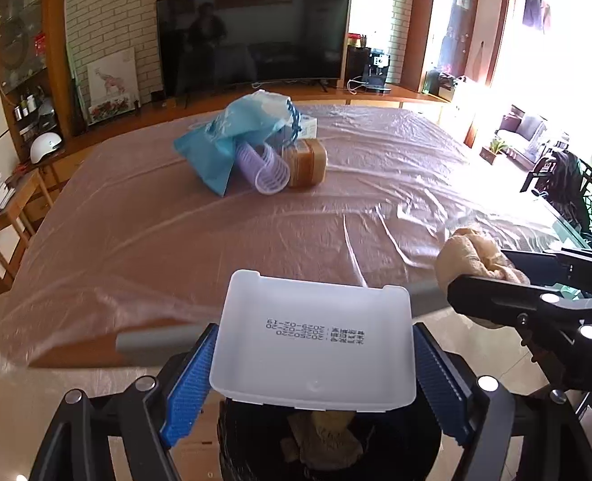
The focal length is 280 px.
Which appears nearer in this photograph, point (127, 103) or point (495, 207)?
point (495, 207)

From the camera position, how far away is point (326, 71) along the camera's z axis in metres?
1.658

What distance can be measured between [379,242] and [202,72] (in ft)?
5.889

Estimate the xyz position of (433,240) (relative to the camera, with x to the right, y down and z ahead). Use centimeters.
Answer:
(12.4, -0.2, 22.7)

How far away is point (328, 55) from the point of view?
1.579 metres

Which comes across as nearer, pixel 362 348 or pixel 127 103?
pixel 362 348

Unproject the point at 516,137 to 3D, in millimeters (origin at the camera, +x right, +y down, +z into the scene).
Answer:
(2354, -1189, 2123)

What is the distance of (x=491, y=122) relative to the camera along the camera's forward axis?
2.013m

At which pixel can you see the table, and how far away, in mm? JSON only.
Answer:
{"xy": [183, 254], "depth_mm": 211}

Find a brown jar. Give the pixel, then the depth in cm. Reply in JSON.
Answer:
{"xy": [306, 164], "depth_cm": 25.9}

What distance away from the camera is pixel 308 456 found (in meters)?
0.309

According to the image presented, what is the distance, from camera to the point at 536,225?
0.255m

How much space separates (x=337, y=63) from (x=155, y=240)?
1.911 metres

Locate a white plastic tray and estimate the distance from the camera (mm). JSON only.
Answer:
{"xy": [315, 343], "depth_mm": 96}

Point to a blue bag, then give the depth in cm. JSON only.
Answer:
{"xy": [234, 138], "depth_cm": 26.5}

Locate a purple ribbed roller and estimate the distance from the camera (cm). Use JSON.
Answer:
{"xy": [264, 173], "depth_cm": 24.9}

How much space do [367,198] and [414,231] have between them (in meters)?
0.059

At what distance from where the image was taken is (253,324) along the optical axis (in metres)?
0.100

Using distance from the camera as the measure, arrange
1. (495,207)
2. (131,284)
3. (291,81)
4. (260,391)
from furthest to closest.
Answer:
(291,81)
(495,207)
(131,284)
(260,391)

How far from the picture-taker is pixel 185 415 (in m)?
0.068

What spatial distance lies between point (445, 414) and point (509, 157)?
3029mm

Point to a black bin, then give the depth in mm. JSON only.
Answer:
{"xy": [331, 474], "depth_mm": 293}

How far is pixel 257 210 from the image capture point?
0.824ft
